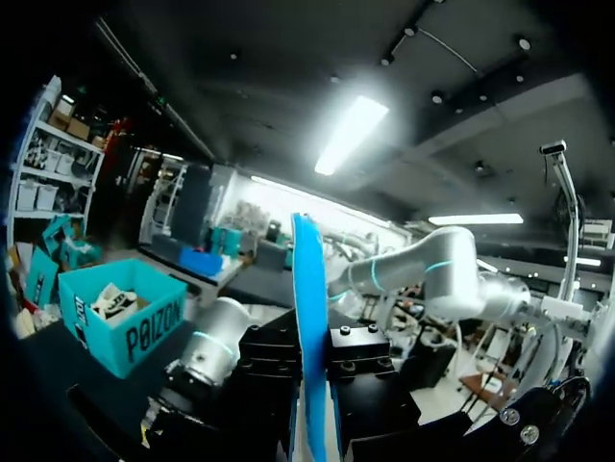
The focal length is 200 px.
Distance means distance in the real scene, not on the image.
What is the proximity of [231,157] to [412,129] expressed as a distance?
4470 millimetres

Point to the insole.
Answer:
[308,318]

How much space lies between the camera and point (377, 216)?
496.1cm

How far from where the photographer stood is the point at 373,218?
17.108 ft

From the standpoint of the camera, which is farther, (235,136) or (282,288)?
(235,136)

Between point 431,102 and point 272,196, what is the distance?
4.223 metres

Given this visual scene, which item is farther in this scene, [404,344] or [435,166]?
[435,166]

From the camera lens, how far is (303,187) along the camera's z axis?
16.257ft

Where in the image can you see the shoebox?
(125, 323)

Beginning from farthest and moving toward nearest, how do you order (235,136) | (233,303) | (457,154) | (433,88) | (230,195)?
(230,195) → (235,136) → (457,154) → (433,88) → (233,303)

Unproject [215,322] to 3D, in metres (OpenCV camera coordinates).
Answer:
(-0.198, 0.176, 0.353)

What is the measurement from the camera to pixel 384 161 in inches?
120.39

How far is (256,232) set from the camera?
4.981 m

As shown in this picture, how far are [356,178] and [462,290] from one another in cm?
413.6

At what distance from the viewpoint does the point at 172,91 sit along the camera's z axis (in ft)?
7.441

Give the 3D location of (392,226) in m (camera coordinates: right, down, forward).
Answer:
(2.137, -0.259, 5.193)

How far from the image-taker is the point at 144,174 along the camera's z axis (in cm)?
331.6

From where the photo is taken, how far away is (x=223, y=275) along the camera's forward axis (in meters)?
1.480

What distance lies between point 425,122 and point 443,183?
1554 millimetres
